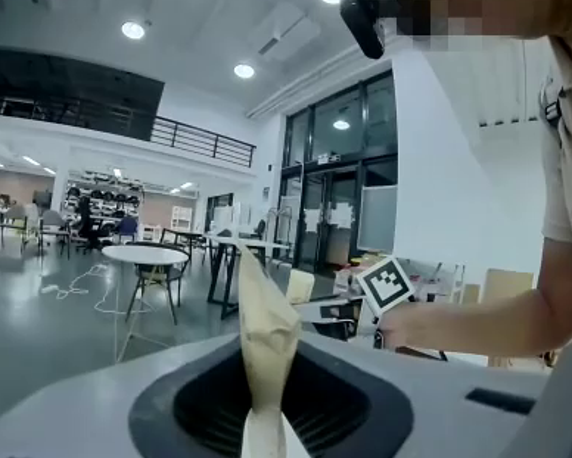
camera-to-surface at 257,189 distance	23 ft.
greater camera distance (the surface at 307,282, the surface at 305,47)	The surface at 305,47.
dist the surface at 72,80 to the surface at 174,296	23 ft.
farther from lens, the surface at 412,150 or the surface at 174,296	The surface at 412,150.
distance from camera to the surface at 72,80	13 ft.
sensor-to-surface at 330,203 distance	17 ft.
